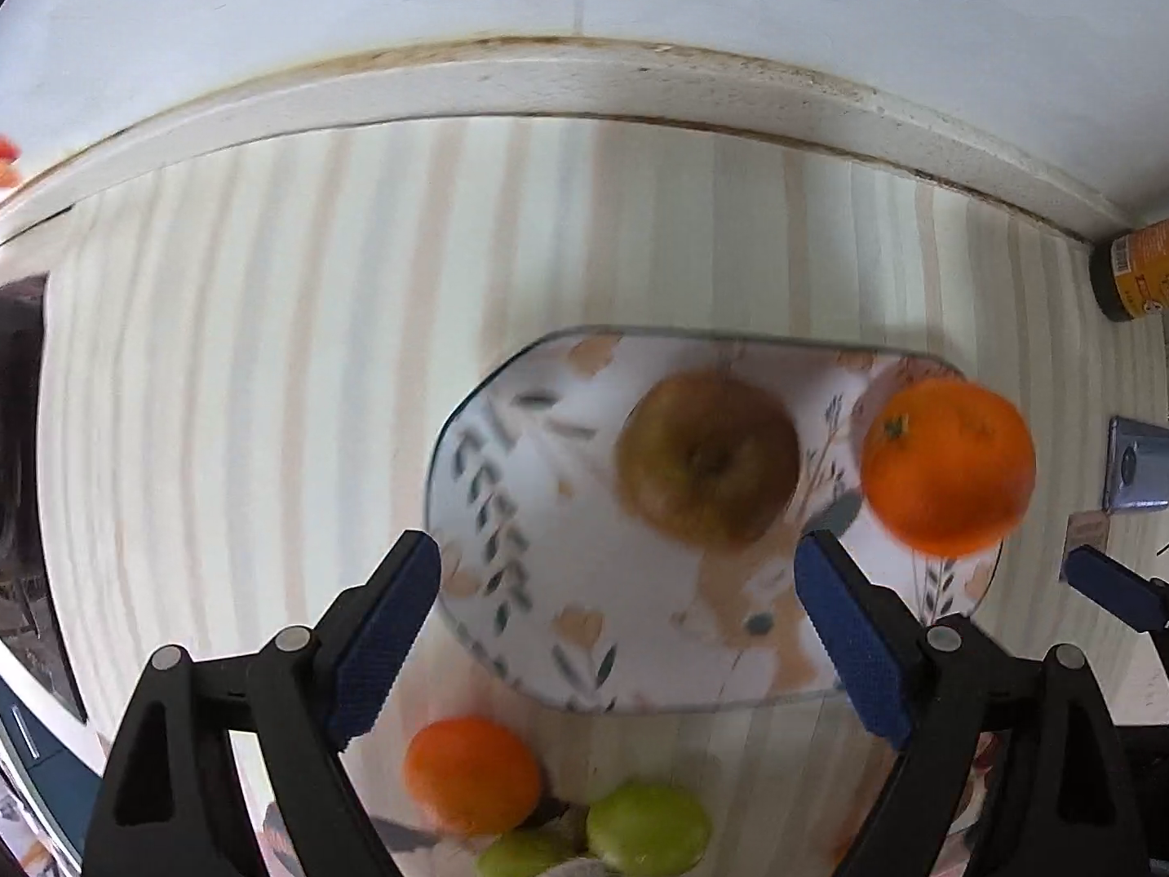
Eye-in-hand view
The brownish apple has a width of 60 mm.
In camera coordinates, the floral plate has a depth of 191 mm.
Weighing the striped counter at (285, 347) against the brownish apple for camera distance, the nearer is the brownish apple.
